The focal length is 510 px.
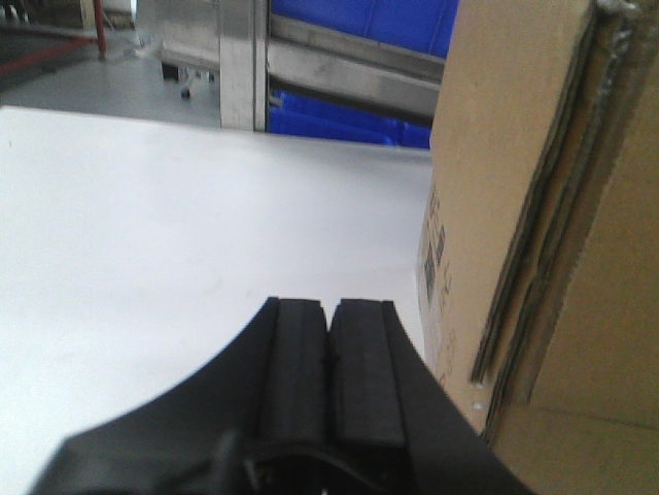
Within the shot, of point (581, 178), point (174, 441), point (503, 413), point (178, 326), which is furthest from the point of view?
point (178, 326)

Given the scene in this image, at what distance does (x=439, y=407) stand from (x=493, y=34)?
0.22m

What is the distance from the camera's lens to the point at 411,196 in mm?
602

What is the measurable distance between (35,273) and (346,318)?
0.38 metres

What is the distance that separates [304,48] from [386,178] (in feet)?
0.68

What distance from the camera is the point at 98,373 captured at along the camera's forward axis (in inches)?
12.82

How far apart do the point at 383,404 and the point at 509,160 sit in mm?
140

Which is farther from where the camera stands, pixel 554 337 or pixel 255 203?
pixel 255 203

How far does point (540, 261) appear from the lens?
6.50 inches

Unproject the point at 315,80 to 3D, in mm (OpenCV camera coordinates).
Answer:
(-2, -198, 701)

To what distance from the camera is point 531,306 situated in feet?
0.56

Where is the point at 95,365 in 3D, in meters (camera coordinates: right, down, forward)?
(-0.144, 0.092, 0.331)

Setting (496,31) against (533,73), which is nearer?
(533,73)

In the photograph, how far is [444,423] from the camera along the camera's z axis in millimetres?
73

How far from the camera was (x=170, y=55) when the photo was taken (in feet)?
2.26

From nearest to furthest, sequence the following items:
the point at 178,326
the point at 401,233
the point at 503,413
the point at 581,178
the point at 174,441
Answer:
1. the point at 174,441
2. the point at 581,178
3. the point at 503,413
4. the point at 178,326
5. the point at 401,233

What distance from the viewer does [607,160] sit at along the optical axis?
139mm

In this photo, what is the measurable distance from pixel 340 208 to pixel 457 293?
0.31m

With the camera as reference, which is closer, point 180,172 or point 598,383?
point 598,383

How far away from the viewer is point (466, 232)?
24.5 cm

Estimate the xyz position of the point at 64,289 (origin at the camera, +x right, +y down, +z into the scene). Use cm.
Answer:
(-19.4, 5.0, 39.2)

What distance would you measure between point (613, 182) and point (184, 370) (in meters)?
0.28

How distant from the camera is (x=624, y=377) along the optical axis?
0.572 ft
